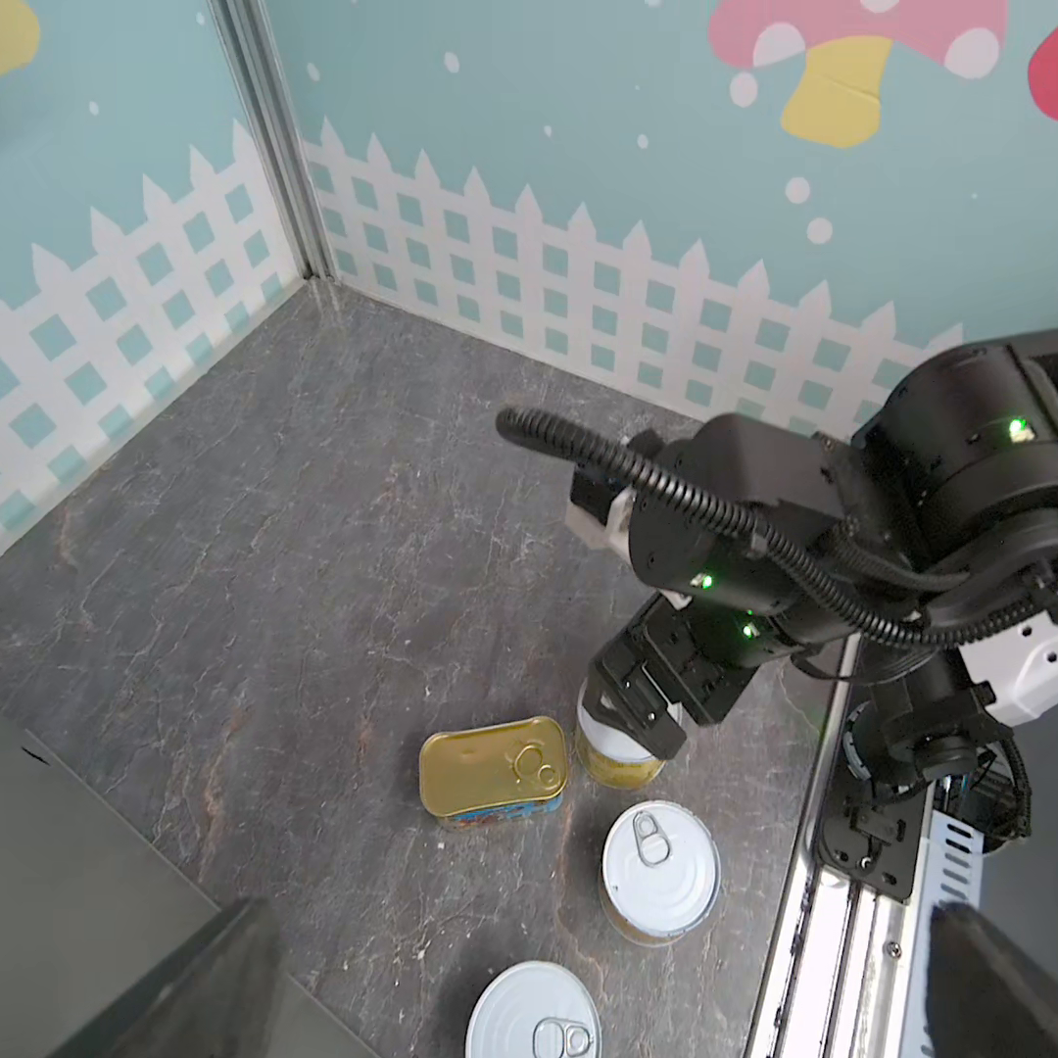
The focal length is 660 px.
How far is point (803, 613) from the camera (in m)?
0.249
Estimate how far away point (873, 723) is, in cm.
48.6
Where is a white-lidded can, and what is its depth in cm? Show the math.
Pixel: (537, 1018)
Edge pixels: (465, 1049), (601, 1049)
Apparent size = 601 − 465 = 136 px
Real size ≈ 7.5 cm
Depth = focal length × real size / apparent size = 660 × 7.5 / 136 = 36.4 cm
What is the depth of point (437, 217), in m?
0.725
